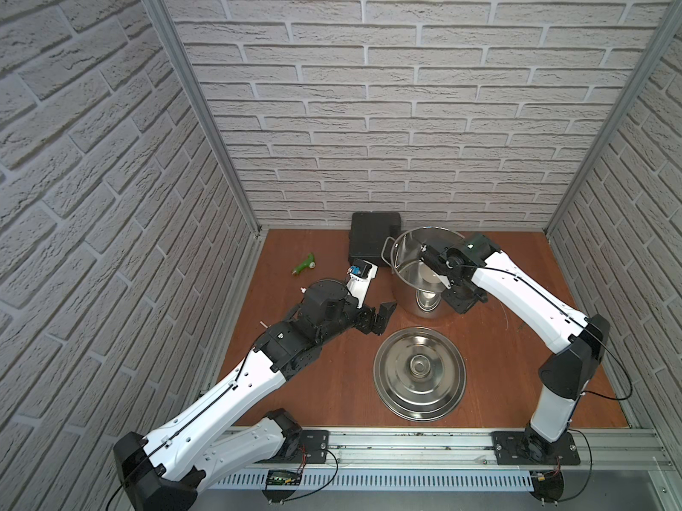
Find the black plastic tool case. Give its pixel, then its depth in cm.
(369, 231), 116.0 cm
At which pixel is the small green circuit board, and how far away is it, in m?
(273, 477), 0.736 m
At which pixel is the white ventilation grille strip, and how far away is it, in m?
(240, 480), 0.715 m
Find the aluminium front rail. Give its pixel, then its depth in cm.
(406, 449), 79.0 cm
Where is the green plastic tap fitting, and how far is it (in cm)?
(309, 262), 109.7 cm
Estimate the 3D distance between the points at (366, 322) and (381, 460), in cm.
37.0
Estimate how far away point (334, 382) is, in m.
0.857
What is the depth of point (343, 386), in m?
0.852
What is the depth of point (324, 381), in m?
0.867
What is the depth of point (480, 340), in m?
0.941
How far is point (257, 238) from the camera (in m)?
1.232
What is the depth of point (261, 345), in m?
0.493
